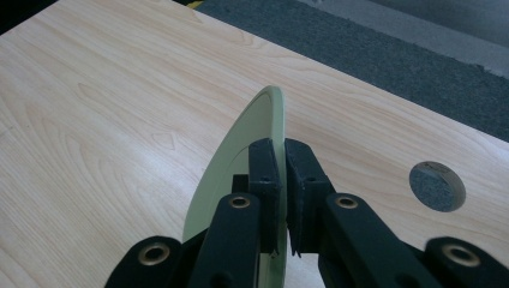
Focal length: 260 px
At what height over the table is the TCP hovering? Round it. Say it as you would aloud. thirteen centimetres
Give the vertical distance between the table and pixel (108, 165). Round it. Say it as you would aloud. zero centimetres
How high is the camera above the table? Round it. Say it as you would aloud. twenty-three centimetres
